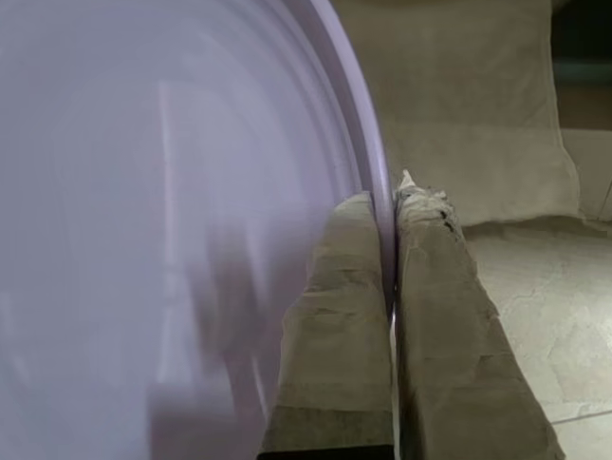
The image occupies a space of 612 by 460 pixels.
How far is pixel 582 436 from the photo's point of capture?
0.676 metres

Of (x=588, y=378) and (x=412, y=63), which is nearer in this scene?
(x=412, y=63)

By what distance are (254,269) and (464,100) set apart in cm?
25.6

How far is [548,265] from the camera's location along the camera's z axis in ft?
2.349

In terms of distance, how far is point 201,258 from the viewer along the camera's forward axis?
16.9cm

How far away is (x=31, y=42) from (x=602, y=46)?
289 millimetres

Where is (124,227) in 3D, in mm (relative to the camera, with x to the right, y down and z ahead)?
(-52, -1, 180)

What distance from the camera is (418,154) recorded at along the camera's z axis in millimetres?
434

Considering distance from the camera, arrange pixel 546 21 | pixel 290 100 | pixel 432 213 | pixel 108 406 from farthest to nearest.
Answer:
1. pixel 546 21
2. pixel 108 406
3. pixel 290 100
4. pixel 432 213

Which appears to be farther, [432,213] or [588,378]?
[588,378]

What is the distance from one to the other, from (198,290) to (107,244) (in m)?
0.034

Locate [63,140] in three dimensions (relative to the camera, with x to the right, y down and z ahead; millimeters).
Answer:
(-72, -27, 188)

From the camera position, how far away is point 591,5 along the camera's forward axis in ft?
1.097

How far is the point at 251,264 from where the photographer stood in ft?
0.530

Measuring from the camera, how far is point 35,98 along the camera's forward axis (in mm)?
190

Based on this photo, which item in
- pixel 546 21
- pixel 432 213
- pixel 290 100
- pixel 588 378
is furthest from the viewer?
pixel 588 378

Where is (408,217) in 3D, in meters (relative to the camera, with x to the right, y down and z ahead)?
(0.021, -0.003, 0.122)

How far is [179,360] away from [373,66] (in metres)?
0.249

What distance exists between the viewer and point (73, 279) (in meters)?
0.189

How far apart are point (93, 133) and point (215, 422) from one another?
90mm

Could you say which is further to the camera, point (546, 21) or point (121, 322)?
point (546, 21)

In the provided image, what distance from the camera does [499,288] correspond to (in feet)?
2.401

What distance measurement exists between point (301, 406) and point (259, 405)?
0.274 feet
